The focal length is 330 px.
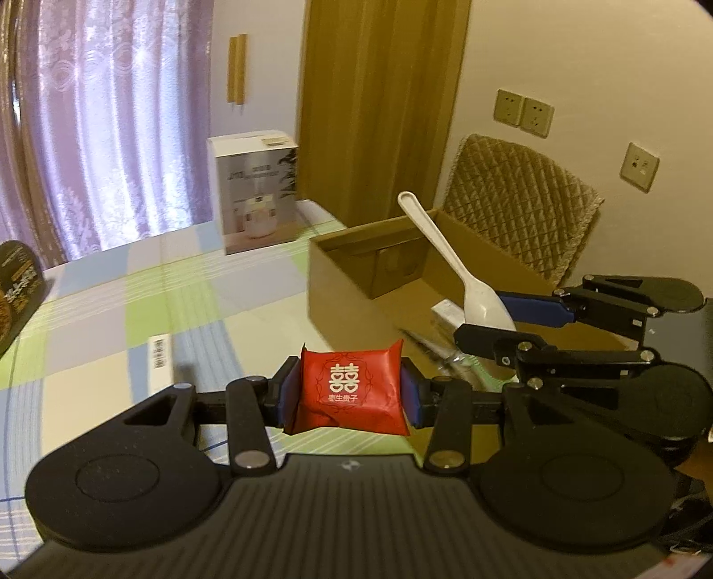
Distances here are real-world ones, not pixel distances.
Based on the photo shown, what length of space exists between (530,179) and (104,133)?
1.485 meters

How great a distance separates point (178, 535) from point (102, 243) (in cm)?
161.6

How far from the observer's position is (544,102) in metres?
0.644

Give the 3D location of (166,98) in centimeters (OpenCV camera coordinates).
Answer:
(-74.4, -74.4, 102.0)

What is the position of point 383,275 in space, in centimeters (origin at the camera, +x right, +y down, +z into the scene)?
(4.6, -1.3, 48.5)

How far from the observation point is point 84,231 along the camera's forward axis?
108.5 cm

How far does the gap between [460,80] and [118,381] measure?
1072 mm

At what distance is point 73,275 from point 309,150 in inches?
21.81

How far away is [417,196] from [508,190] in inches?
12.25

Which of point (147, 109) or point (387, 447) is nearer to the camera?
point (387, 447)

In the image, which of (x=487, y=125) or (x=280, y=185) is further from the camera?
(x=487, y=125)

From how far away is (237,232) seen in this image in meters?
0.537

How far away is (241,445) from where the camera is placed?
0.212 feet

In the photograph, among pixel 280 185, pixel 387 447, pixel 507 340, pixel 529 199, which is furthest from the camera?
pixel 529 199

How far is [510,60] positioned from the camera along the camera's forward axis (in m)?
0.667

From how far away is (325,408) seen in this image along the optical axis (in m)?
0.139

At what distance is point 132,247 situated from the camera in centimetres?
54.0

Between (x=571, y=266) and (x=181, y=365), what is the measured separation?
88.1cm

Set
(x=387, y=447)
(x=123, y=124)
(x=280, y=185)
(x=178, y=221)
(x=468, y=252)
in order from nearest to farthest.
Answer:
(x=387, y=447), (x=468, y=252), (x=280, y=185), (x=123, y=124), (x=178, y=221)

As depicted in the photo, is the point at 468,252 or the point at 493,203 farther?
the point at 493,203

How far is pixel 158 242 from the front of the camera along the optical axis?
0.559 meters

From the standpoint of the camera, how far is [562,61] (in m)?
0.553

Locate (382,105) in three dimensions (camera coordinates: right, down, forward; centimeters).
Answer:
(7.3, -43.6, 72.4)
